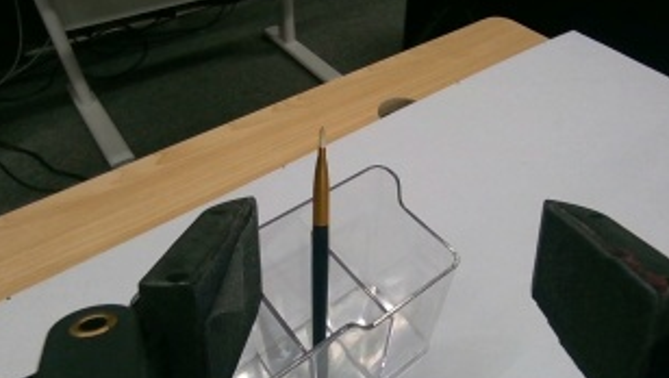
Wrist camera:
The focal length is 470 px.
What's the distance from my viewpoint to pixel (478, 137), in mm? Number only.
403
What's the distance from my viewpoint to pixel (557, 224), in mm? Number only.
91
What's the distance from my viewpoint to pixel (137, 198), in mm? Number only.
378
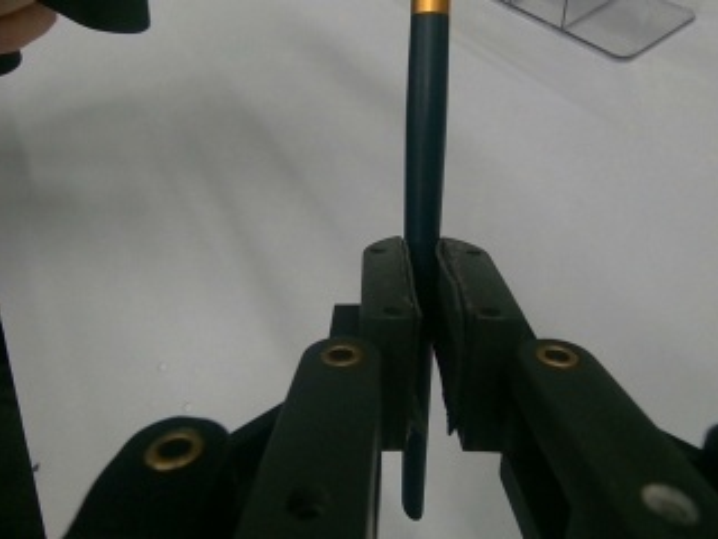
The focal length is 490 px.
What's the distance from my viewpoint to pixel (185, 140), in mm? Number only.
268
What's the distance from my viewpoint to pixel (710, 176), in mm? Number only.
194
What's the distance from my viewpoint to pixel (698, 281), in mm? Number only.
170
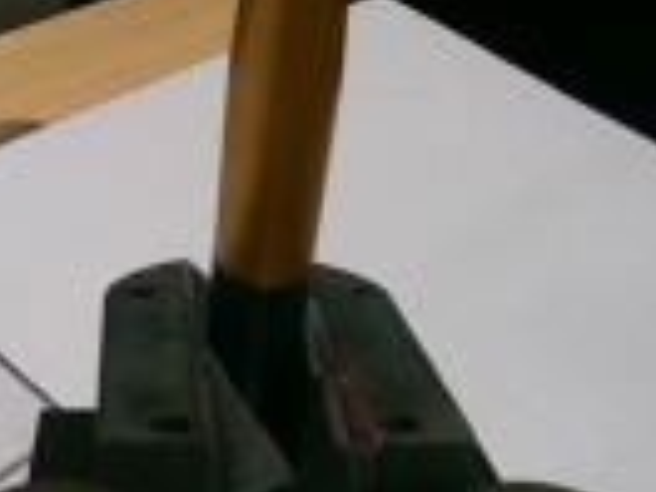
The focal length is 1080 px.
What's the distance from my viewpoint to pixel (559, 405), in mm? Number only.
407
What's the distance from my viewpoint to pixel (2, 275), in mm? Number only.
380
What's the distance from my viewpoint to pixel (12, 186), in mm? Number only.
420
